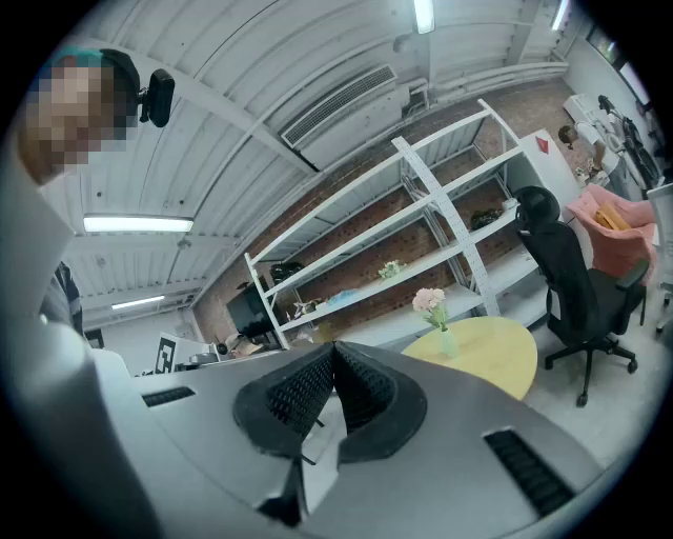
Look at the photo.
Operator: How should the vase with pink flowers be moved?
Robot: Grip the vase gently and keep it upright.
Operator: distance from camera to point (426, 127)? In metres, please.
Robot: 1.51m.
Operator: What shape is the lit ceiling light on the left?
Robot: Rectangular
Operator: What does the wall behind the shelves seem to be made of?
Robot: It seems to be made of brick.
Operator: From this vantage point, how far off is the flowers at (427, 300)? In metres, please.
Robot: 0.55m.
